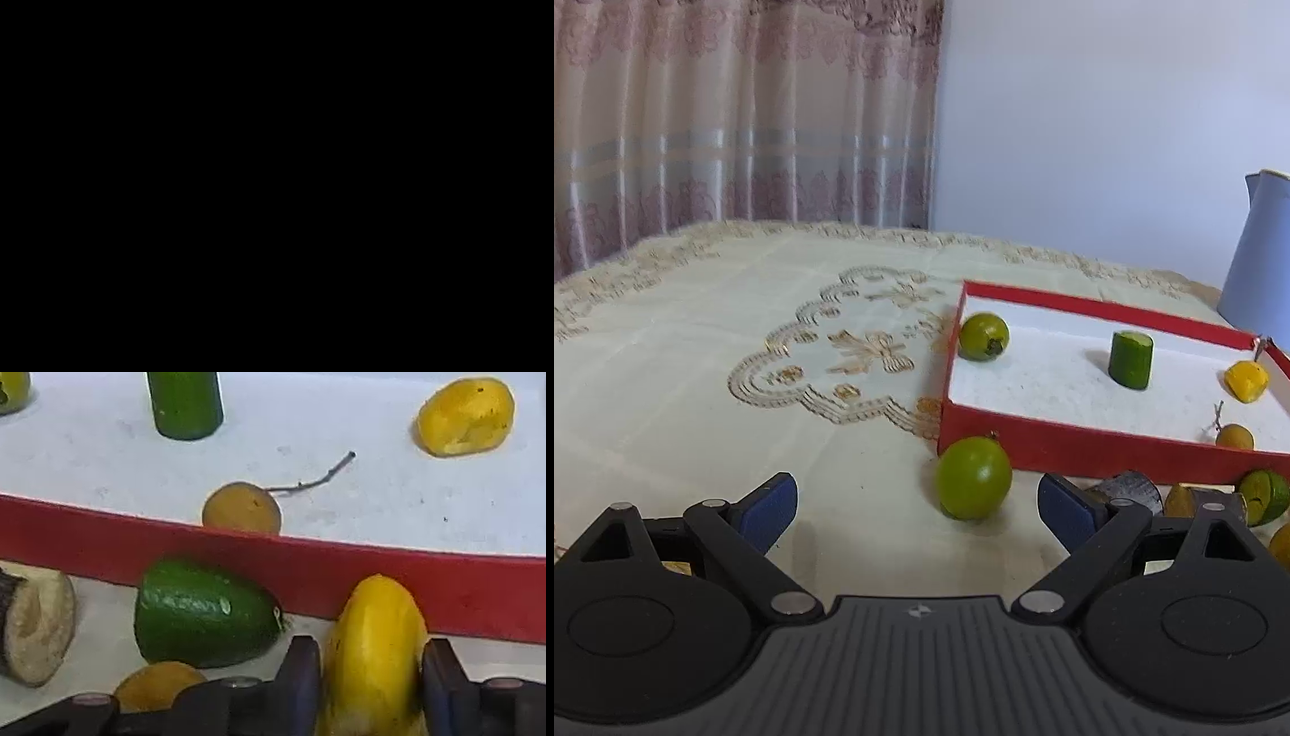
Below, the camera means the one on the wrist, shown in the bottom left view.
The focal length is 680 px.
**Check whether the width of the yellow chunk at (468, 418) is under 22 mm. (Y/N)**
N

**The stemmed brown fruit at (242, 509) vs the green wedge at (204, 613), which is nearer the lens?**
The green wedge

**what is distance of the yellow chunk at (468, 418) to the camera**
284 mm

